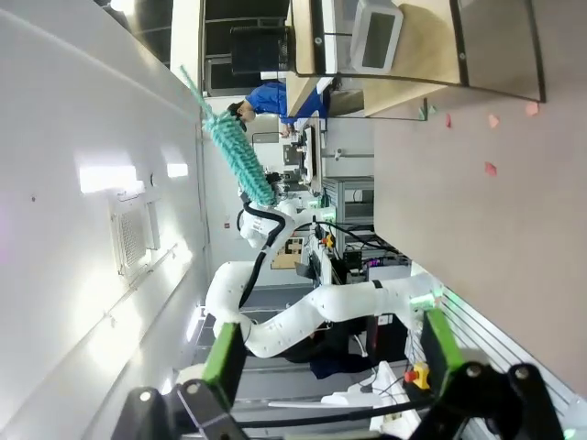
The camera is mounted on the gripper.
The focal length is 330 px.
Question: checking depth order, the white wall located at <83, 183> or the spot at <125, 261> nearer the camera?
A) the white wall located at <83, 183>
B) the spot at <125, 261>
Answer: A) the white wall located at <83, 183>

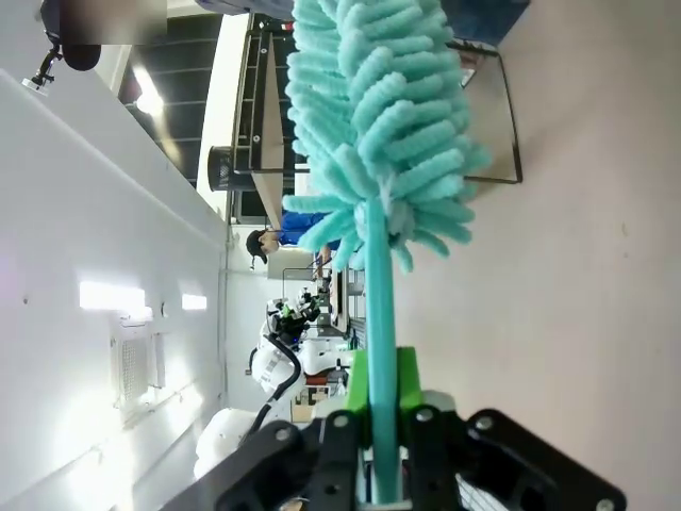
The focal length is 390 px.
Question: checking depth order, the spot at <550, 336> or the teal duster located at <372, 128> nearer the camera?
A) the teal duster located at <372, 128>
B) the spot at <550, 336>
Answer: A) the teal duster located at <372, 128>

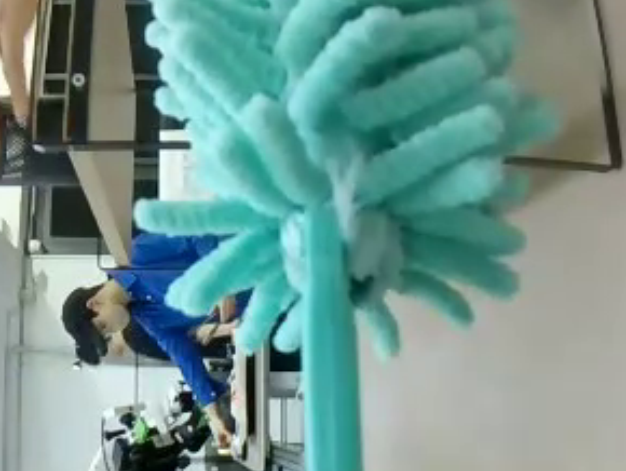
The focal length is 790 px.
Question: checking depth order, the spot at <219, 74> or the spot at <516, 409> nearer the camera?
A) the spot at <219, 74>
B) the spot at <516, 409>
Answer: A) the spot at <219, 74>

